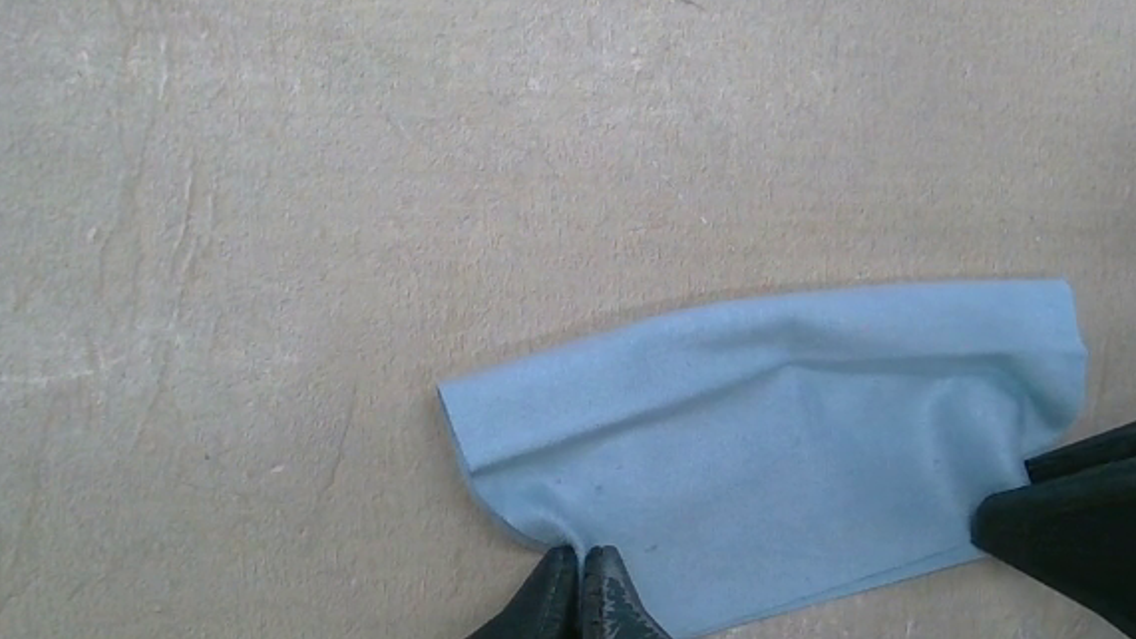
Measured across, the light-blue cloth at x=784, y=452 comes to 6.6 cm.
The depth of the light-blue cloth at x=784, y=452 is 16.0 cm.
